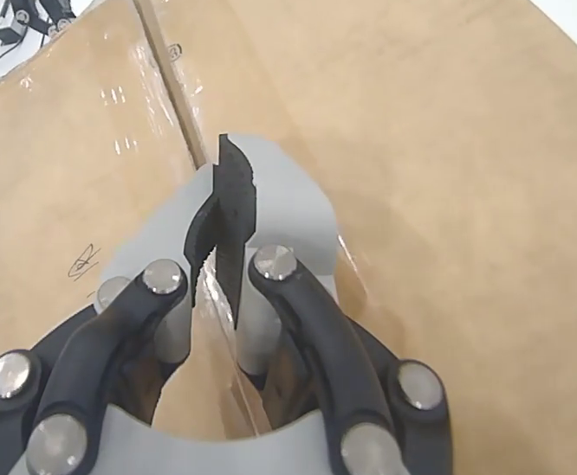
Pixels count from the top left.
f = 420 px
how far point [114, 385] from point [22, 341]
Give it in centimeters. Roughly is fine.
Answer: Approx. 12 cm
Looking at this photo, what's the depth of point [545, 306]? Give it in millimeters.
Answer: Approx. 115 mm
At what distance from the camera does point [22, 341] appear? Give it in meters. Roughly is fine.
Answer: Approx. 0.16 m
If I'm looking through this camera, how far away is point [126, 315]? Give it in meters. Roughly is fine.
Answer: Approx. 0.07 m
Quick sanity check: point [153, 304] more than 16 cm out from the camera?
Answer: No
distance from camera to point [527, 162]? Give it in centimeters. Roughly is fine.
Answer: Approx. 12 cm
